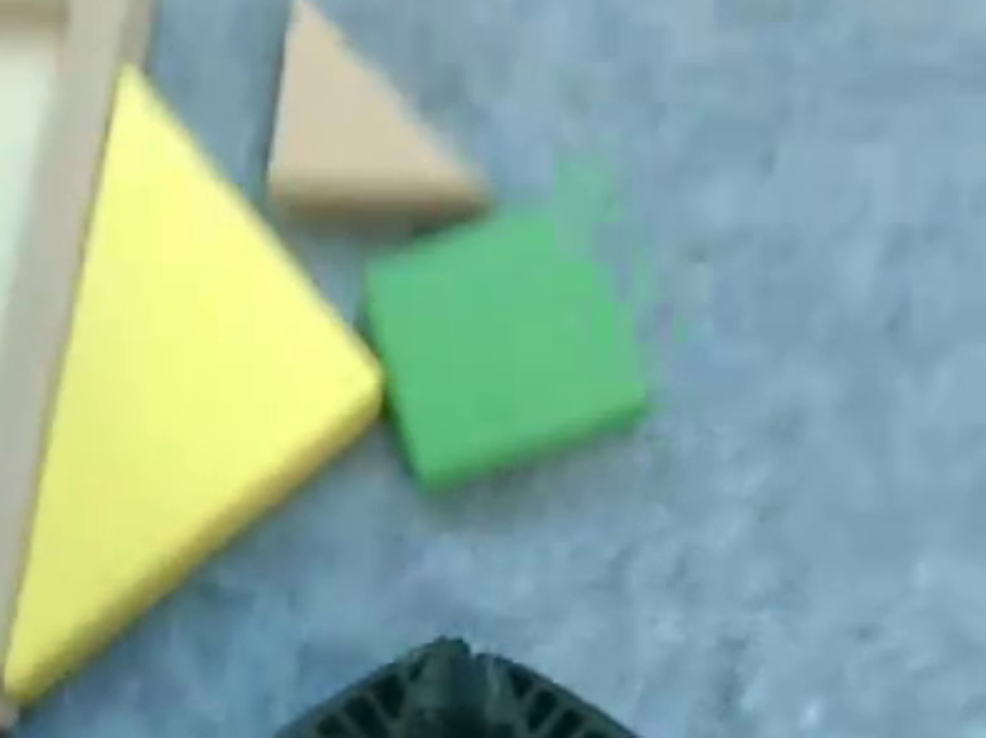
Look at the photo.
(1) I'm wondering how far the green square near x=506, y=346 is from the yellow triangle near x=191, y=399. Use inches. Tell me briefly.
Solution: Approximately 1.8 inches.
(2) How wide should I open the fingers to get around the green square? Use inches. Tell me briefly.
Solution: 1.4 inches
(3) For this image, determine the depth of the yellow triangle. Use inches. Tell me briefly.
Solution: The camera is 6.5 inches from the yellow triangle.
